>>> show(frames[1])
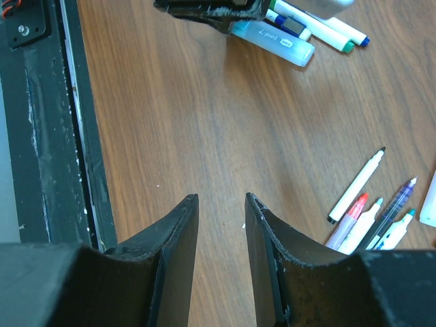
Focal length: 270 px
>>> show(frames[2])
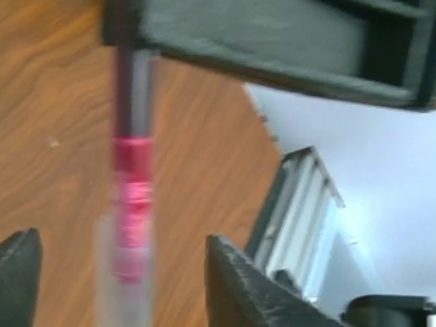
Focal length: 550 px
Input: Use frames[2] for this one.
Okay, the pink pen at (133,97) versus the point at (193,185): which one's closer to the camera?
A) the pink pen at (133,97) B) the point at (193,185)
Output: A
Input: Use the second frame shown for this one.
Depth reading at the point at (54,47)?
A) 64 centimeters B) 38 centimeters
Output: B
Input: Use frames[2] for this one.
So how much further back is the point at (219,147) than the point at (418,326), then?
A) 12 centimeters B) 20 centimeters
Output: A
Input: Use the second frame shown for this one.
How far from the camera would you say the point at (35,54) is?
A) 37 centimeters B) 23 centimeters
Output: A
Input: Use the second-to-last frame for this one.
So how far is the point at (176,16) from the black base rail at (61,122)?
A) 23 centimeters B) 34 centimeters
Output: A
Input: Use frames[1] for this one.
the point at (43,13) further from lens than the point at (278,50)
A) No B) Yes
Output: B
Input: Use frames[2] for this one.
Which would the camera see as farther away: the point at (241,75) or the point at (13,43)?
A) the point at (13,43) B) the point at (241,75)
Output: A
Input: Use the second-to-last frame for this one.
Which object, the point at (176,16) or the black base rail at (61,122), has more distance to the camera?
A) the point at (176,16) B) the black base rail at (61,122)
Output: B
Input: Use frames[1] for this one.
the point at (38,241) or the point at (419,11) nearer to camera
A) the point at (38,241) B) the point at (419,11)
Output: B
